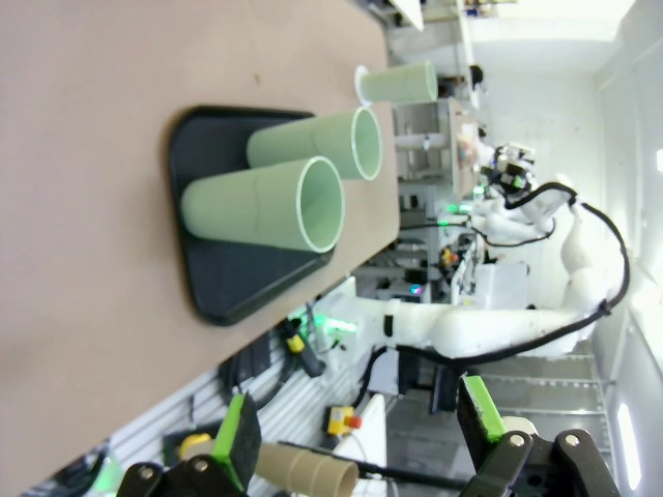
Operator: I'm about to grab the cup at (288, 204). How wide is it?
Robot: 73 millimetres.
